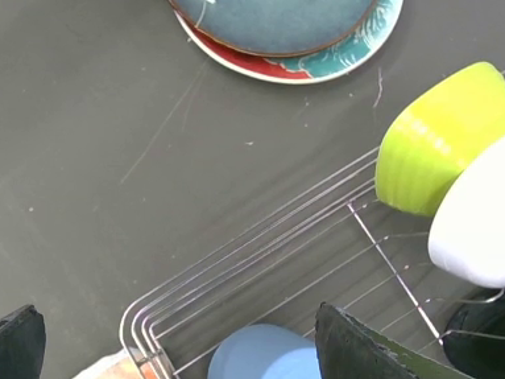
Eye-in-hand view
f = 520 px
Do you know how wide the lime-green bowl near (439, 134) is? No need to be exact. Answer: 5 centimeters
closer one? the light blue cup near (264, 375) / the dish rack near (338, 248) Answer: The light blue cup
